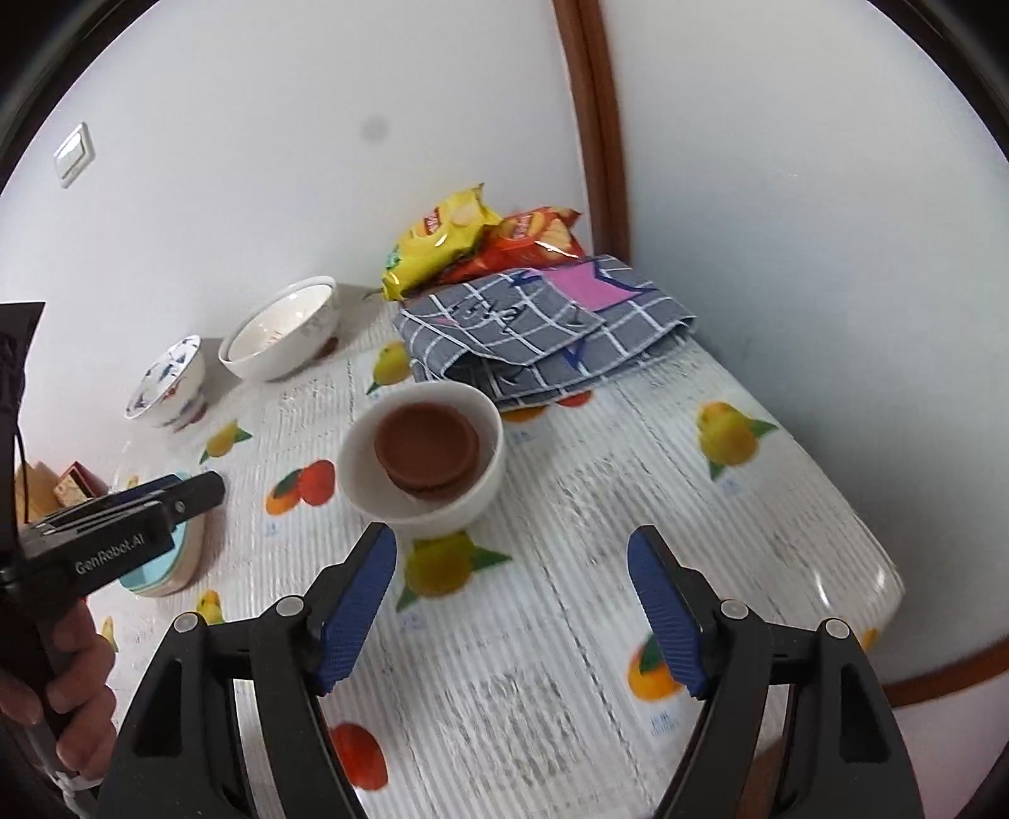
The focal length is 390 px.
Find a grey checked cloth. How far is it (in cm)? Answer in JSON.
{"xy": [530, 336], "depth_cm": 36.0}
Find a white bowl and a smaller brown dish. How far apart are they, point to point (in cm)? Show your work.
White bowl: at (366, 484), depth ≈ 25.9 cm
Smaller brown dish: at (425, 445), depth ≈ 26.7 cm
Difference across the image ≈ 5.1 cm
Depth difference = 26.7 − 25.9 = 0.8 cm
Distance = √(difference across the image² + depth difference²) = √(5.1² + 0.8²) = 5.2 cm
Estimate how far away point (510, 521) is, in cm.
27.3
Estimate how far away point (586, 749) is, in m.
0.16
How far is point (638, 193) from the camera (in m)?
0.51
